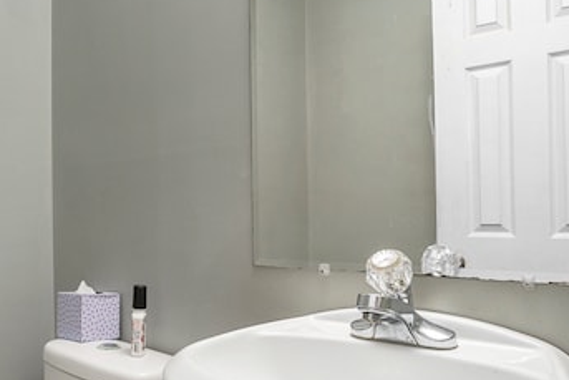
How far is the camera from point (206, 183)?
1.13 meters

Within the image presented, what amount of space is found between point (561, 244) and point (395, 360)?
0.28m

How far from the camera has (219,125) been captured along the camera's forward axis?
1.12 m

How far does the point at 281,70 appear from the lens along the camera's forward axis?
1.06m

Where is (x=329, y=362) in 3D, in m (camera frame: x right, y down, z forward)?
(0.07, 0.27, 0.81)

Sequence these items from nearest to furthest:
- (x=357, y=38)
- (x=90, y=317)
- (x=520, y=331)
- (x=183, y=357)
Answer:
(x=183, y=357) → (x=520, y=331) → (x=357, y=38) → (x=90, y=317)

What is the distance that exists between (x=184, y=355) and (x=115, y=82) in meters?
0.87

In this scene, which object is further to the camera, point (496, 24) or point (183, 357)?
point (496, 24)

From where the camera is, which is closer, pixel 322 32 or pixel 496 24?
pixel 496 24

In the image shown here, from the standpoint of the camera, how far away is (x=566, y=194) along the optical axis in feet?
2.59

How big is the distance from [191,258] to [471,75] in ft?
2.14

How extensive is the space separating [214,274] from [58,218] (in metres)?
0.61

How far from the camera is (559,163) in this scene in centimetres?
80

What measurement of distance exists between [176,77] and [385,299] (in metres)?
0.70

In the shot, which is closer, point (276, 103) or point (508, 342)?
point (508, 342)

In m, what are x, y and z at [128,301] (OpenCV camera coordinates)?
(-0.39, 0.28, 1.24)

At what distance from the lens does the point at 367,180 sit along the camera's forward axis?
96cm

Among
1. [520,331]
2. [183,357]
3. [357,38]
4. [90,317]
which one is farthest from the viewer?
[90,317]

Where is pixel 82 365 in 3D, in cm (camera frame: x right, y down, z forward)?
(-43, 38, 102)

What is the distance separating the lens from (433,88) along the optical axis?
899 mm

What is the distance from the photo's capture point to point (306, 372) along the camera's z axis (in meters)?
0.82

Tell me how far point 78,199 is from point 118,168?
0.19 metres

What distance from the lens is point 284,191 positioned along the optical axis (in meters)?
1.04
